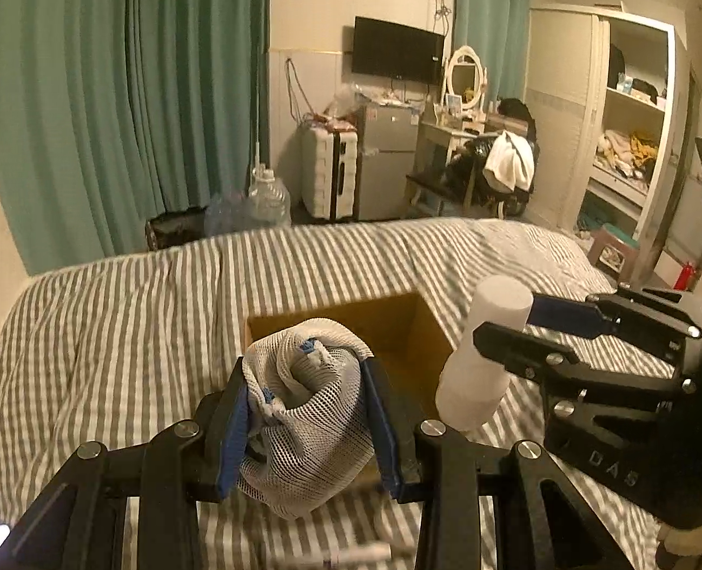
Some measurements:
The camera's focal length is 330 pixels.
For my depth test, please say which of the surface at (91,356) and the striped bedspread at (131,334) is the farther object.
striped bedspread at (131,334)

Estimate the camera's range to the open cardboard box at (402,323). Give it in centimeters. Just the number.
43.9

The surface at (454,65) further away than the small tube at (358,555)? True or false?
true

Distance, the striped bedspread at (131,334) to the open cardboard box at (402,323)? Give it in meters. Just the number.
0.380

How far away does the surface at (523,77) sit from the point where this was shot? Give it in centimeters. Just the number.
235.7

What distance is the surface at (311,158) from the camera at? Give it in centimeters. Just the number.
197.2

